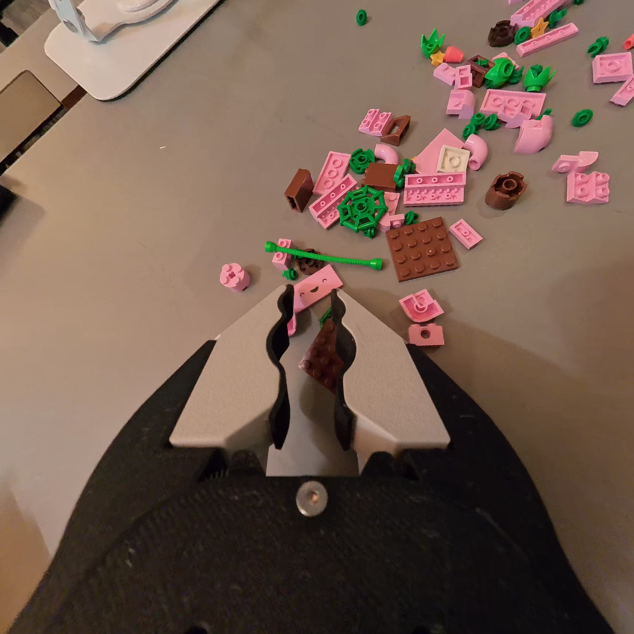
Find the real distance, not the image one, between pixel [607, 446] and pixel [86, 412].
28.1 cm.
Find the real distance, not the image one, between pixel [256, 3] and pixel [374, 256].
27.0 cm.
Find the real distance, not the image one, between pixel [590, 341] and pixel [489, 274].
5.3 cm.
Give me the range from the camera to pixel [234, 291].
17.2 cm.
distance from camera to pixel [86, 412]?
17.2 cm.
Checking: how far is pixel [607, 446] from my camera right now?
11.5 cm.
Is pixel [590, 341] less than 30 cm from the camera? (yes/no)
Yes.
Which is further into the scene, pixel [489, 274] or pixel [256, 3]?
Pixel [256, 3].
